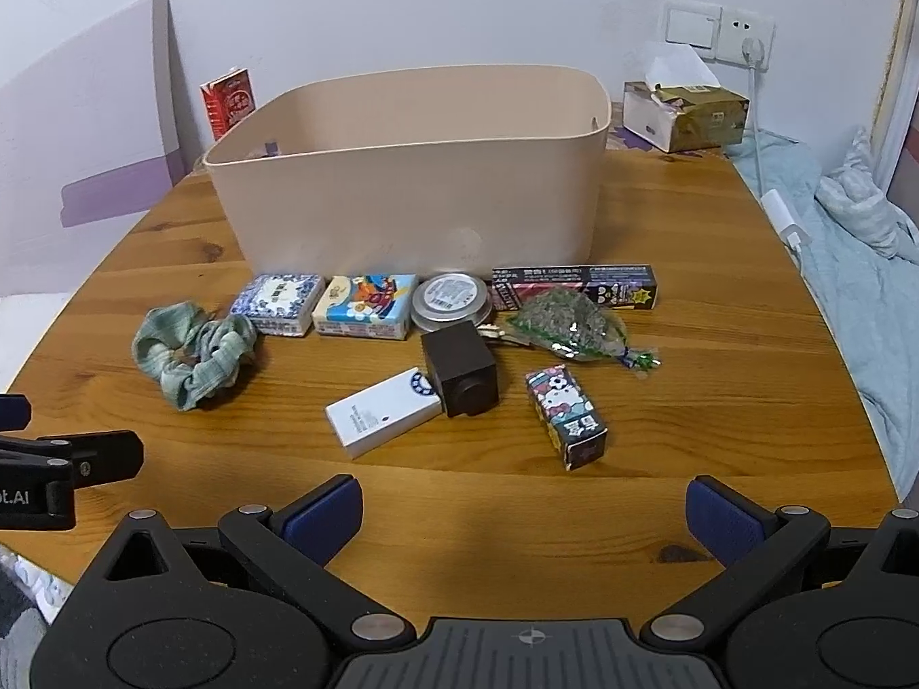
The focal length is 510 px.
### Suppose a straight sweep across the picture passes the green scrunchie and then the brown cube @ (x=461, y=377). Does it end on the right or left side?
Right.

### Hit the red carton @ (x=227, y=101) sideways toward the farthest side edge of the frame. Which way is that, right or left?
Right.

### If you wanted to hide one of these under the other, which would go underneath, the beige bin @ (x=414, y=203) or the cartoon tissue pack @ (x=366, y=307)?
The cartoon tissue pack.

